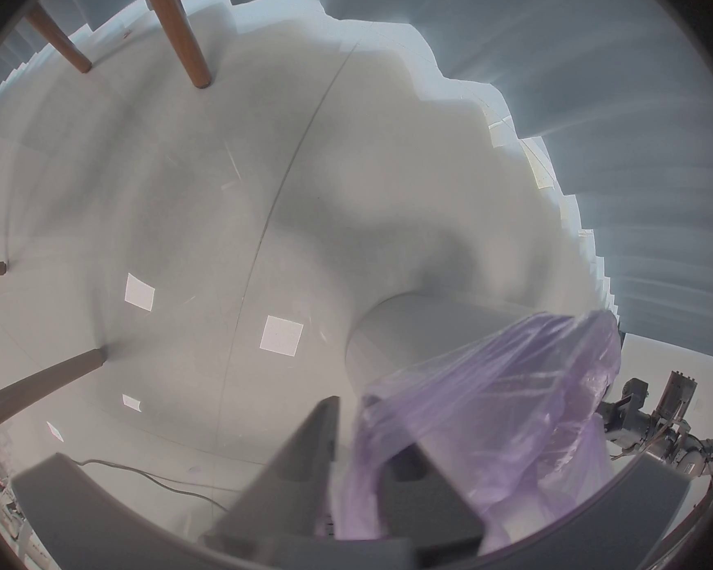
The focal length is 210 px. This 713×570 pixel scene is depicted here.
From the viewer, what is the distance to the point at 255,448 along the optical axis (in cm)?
26.1

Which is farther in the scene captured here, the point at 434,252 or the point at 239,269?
the point at 434,252

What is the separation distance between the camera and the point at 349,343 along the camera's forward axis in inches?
11.17

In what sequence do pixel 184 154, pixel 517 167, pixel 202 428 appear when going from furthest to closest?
pixel 517 167 > pixel 202 428 > pixel 184 154

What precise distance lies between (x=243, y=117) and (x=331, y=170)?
0.456 ft

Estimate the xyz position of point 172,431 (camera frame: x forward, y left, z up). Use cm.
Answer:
(21.9, 29.1, -23.4)

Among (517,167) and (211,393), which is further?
(517,167)

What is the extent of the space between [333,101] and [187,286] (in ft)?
1.041

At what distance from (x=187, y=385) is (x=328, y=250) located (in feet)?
0.906

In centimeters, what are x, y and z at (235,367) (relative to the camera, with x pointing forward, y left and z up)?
(24.4, 16.0, -11.0)

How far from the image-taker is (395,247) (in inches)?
11.57

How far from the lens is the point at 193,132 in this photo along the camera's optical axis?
0.615ft

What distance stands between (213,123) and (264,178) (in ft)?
0.355

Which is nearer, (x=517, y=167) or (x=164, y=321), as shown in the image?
(x=164, y=321)

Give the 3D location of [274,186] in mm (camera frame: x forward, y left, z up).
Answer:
(233, 99, 121)

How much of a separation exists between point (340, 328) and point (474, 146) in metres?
0.409

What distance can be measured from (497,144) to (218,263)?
0.554 meters

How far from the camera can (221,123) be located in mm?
198

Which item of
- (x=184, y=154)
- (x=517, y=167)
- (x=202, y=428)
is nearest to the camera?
(x=184, y=154)

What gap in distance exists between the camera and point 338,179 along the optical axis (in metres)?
0.257

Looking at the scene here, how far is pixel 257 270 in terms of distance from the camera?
0.241m

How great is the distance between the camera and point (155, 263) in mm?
197

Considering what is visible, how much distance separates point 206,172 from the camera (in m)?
0.203
